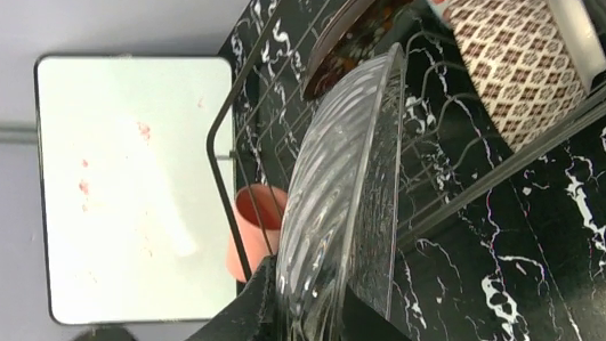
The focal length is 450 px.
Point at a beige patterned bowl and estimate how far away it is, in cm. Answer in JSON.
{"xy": [528, 46], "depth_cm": 25.7}
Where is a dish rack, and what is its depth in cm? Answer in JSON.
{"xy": [455, 155], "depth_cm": 41.4}
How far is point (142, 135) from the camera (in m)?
0.683
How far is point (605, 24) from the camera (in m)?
0.309
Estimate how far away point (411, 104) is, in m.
0.450
